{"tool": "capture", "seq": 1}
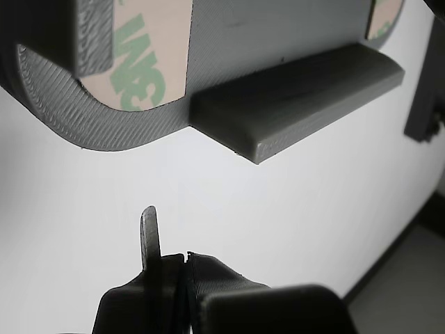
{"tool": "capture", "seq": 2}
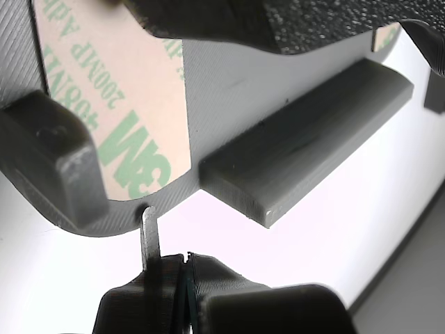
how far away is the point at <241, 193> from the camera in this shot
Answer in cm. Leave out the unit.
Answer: 11.0
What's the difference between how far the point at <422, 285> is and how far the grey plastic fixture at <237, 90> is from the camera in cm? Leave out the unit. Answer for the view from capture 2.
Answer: 61.8
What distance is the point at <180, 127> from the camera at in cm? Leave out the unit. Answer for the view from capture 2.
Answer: 10.3
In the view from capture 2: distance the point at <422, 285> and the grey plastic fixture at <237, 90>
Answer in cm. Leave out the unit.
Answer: 72.7
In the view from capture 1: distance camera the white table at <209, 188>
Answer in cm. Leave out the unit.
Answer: 22.6
